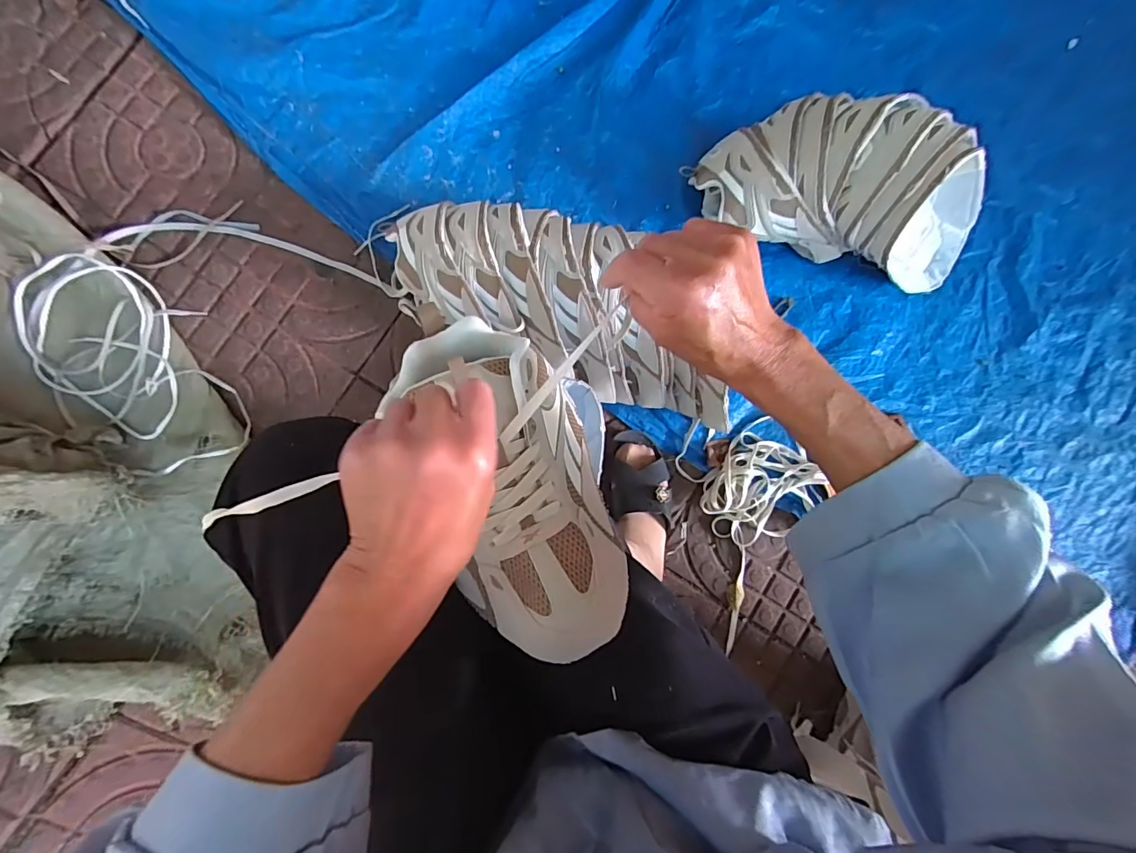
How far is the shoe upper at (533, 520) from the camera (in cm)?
35.2
